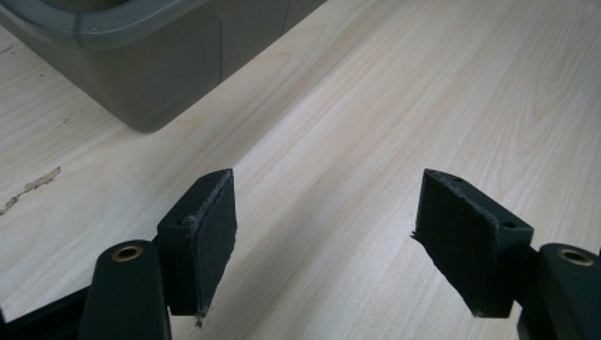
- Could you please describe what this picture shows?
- Two black gripper jaws with worn pads are open above a pale wood-grain surface, with part of a grey plastic container at the upper left.
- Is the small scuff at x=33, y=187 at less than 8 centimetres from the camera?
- nope
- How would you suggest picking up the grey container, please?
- Grip it firmly by its rim and keep it level as you lift, in case there is something inside.
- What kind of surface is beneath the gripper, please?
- A pale wood-grain surface
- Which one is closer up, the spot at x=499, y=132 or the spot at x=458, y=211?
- the spot at x=458, y=211
